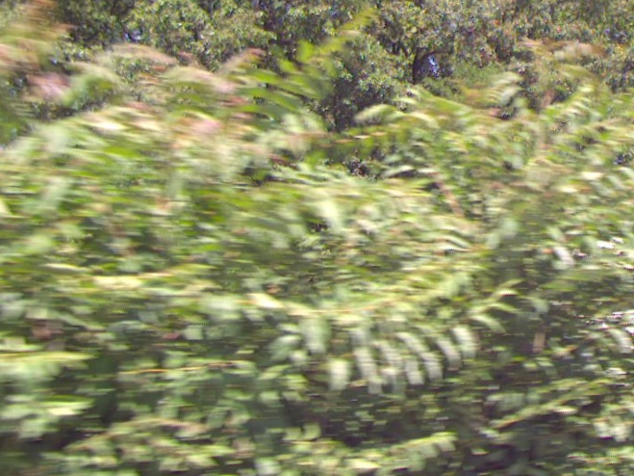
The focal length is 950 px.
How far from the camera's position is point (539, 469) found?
295 cm

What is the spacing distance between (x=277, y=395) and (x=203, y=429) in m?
0.29

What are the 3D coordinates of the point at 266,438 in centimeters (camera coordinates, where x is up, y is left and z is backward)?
(-50, 13, -248)

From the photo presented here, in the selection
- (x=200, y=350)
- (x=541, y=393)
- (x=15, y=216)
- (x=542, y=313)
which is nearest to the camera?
(x=15, y=216)

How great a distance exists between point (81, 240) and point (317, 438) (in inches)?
33.4

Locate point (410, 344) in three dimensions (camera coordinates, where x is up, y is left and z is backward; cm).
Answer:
(-29, -27, -268)

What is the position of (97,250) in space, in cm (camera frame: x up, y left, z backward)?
(-4, 60, -271)

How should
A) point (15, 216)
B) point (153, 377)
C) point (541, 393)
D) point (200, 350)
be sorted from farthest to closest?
point (541, 393), point (200, 350), point (15, 216), point (153, 377)

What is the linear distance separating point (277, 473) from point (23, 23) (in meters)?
1.33

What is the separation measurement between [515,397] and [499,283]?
344mm

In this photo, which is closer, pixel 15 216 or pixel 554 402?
pixel 15 216

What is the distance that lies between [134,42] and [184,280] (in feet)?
2.22

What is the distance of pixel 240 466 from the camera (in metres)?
2.51

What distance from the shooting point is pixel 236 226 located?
285cm

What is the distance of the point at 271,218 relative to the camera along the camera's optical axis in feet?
8.24

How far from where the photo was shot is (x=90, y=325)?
2.62 meters

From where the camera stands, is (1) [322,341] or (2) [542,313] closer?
(1) [322,341]

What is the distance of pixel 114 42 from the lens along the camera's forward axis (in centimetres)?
258

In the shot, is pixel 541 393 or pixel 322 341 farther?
pixel 541 393

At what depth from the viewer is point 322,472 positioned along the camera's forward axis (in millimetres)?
2650

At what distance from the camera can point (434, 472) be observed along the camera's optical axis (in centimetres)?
290

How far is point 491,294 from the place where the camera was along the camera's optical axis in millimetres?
3039

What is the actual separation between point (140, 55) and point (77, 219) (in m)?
0.46
